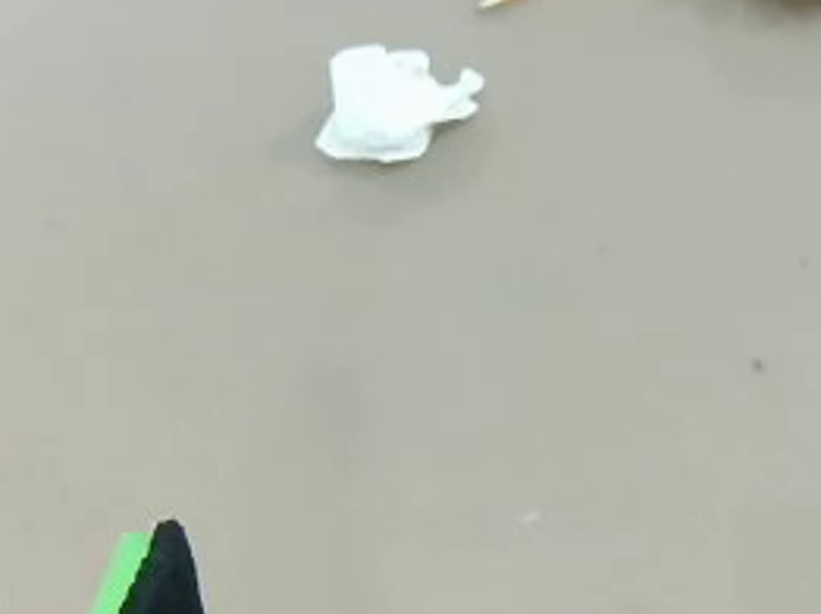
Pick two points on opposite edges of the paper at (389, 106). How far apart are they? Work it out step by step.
Real size ≈ 6.0 cm
Edge pixels: (332, 98), (469, 118)
Apparent size = √((469 - 332)² + (118 - 98)²) = 138 px
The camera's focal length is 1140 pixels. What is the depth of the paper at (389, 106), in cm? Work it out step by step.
Depth = focal length × real size / apparent size = 1140 × 6.0 / 138 = 49.6 cm
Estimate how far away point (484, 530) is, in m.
0.433
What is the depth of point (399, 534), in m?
0.430
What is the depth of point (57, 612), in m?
0.409
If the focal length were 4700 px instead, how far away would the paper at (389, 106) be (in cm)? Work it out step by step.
Depth = focal length × real size / apparent size = 4700 × 6.0 / 138 = 204.3 cm
